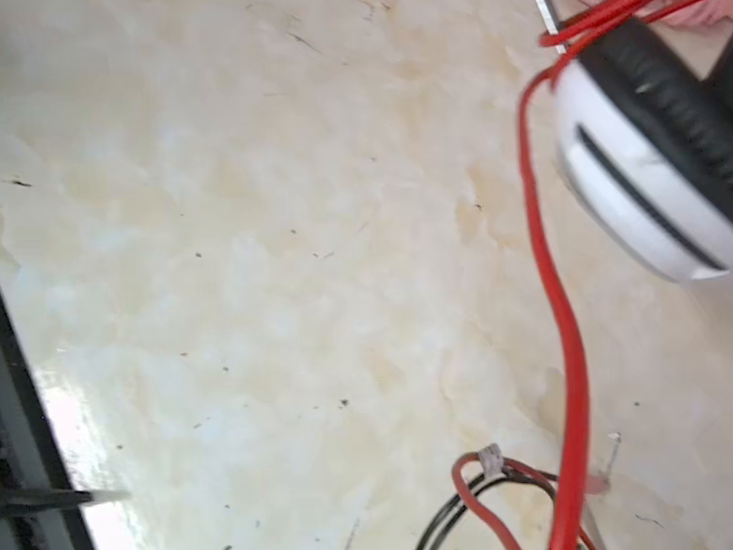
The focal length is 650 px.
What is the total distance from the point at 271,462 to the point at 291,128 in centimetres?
17.2

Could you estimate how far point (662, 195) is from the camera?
18.3cm

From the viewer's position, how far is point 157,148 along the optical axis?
394 millimetres

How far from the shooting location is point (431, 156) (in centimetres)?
38.7

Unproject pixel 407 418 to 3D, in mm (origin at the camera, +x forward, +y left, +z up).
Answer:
(348, -24, -68)

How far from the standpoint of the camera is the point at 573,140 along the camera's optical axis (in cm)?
20.6

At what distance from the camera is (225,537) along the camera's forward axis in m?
0.338

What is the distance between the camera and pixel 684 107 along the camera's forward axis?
0.571 feet

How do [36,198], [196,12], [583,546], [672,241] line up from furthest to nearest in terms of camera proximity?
[196,12]
[36,198]
[583,546]
[672,241]

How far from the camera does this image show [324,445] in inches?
13.64

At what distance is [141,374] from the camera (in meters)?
0.361

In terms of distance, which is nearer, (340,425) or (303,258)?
(340,425)

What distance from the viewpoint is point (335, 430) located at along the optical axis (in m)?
0.348

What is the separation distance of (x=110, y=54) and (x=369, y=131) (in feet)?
0.486

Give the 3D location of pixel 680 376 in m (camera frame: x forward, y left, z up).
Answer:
(0.344, -0.180, -0.056)

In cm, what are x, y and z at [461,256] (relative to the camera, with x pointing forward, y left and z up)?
(36.9, -5.6, 1.0)

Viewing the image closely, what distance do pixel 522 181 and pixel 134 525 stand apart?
0.250 meters

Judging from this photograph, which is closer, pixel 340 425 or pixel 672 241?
pixel 672 241

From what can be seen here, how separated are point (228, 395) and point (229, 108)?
0.152 metres

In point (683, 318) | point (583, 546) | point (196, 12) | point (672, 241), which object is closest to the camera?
point (672, 241)

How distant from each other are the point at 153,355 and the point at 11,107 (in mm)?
152

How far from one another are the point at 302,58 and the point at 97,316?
17.1cm

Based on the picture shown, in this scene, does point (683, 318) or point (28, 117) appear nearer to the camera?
point (683, 318)
